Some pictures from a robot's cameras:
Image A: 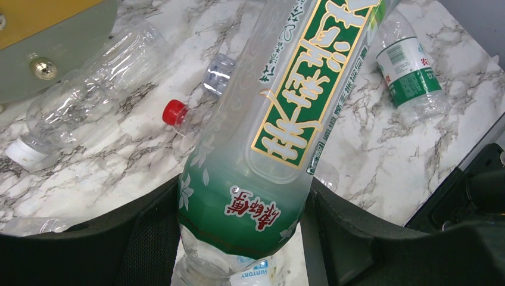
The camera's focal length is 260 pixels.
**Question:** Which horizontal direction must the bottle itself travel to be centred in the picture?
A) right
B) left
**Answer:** B

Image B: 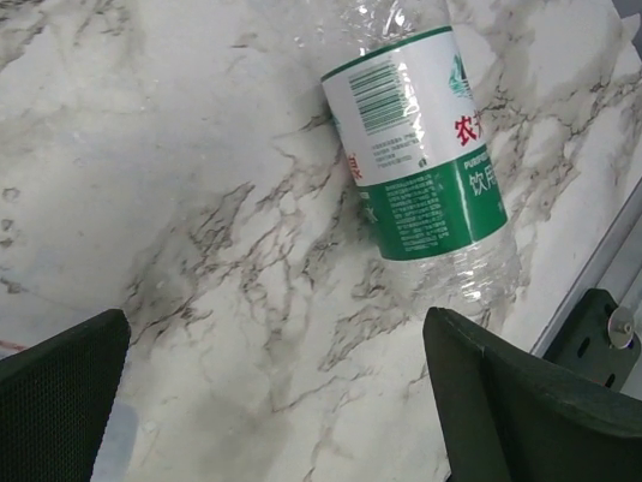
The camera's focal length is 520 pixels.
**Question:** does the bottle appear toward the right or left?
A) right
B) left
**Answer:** A

